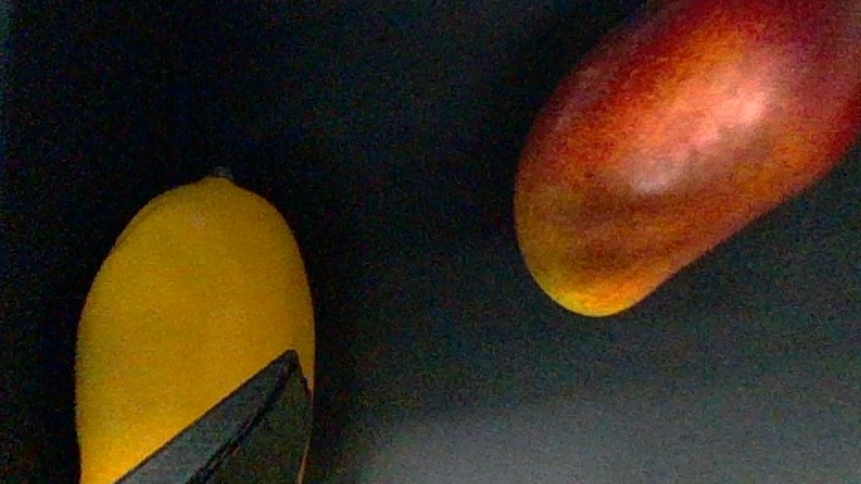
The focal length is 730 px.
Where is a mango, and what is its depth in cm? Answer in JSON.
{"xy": [706, 116], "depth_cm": 16.0}
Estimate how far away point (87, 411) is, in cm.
17.6
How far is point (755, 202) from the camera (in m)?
0.17
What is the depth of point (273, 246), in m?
0.21
